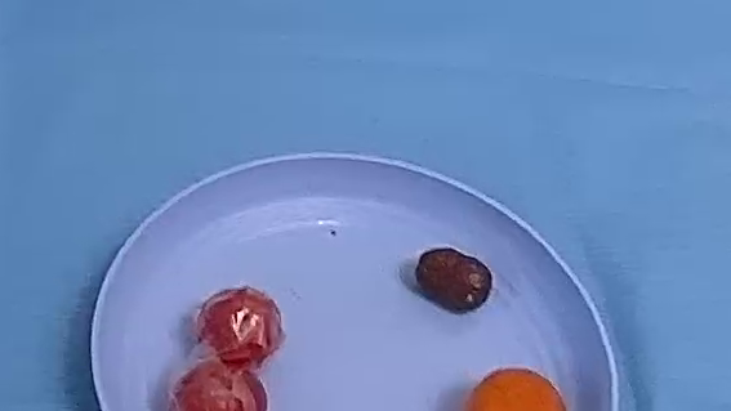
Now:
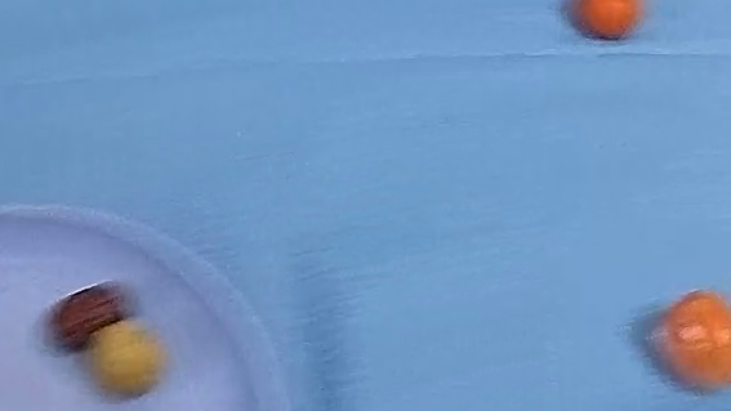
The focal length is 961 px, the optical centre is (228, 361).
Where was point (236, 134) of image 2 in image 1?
[529, 131]
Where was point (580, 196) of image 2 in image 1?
out of view
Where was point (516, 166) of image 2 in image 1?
out of view
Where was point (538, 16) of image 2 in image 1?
out of view
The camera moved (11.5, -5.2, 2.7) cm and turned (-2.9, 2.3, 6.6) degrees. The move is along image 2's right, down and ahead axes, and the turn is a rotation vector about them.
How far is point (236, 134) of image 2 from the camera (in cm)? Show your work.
Same point in image 1: (529, 131)
Lens distortion: too large to triangulate
Estimated depth ≈ 42.8 cm
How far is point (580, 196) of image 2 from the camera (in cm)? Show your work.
Same point in image 1: out of view, so can't triangulate
Estimated depth ≈ 41.1 cm
